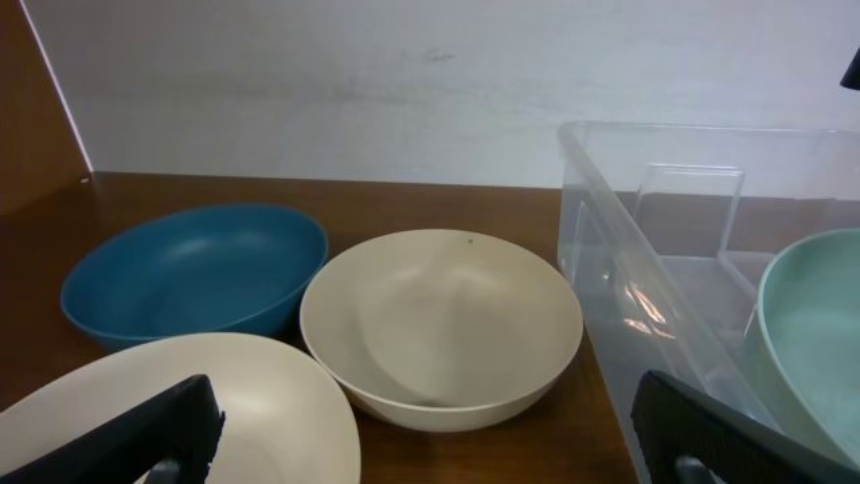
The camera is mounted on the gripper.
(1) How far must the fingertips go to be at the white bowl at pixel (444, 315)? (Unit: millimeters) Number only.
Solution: 279
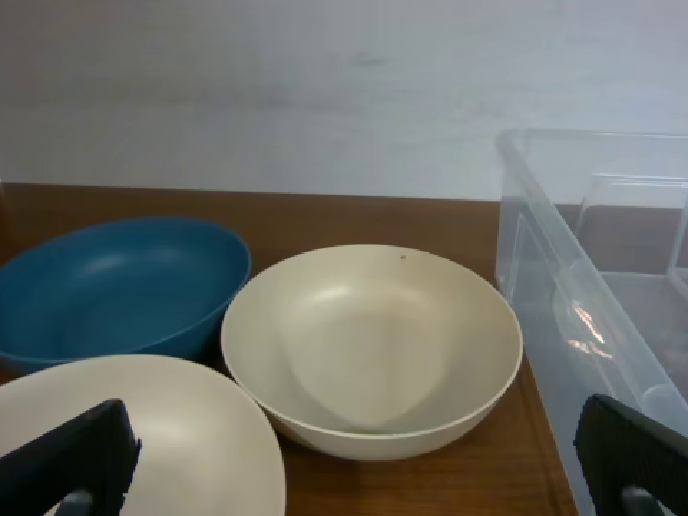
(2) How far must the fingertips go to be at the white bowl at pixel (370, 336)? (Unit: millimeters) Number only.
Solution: 279
